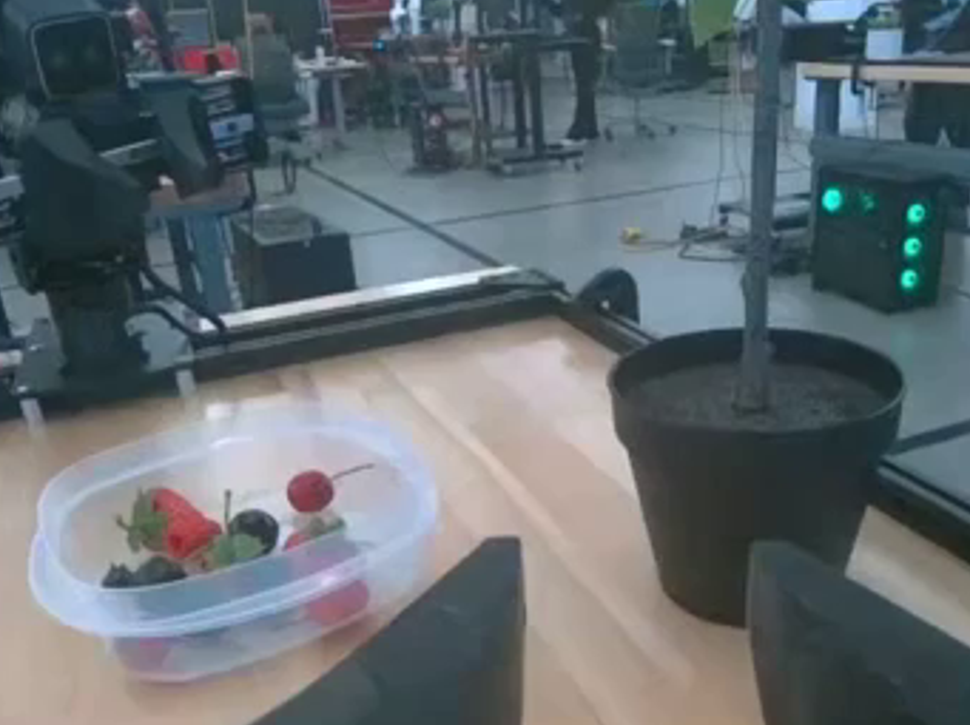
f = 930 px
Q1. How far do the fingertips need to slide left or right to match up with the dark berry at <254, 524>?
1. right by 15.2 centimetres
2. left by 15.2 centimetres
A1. 2.

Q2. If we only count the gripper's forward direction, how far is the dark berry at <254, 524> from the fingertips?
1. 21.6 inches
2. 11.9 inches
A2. 2.

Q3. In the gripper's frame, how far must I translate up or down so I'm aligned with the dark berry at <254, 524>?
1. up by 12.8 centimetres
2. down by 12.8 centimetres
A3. 2.

